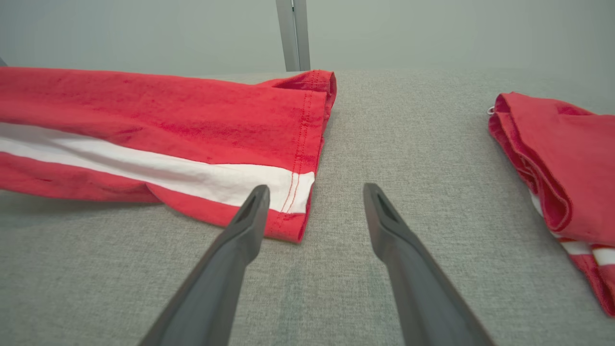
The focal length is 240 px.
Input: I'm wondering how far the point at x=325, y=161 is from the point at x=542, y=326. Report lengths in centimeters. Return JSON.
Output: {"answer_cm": 16.6}
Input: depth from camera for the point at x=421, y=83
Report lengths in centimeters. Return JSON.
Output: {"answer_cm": 30.9}
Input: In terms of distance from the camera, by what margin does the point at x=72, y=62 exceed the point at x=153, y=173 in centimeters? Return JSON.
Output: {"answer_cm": 54.8}
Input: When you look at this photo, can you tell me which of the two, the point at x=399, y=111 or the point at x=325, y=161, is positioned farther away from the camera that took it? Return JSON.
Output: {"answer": "point at x=399, y=111"}
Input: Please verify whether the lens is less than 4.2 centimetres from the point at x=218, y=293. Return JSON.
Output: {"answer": false}
